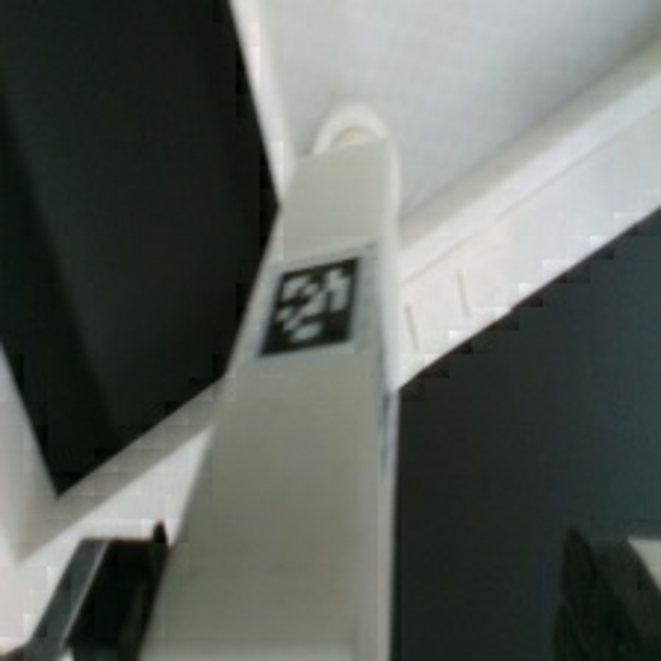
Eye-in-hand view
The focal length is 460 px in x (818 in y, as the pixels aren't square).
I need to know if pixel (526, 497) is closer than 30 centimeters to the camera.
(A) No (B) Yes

B

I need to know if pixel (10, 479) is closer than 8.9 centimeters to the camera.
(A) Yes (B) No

B

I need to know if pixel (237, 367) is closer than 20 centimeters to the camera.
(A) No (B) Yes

B

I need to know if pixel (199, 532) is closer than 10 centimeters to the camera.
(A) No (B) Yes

B

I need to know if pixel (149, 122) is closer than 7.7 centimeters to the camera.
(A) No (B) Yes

A

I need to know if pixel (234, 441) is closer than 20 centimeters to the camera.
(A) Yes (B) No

A

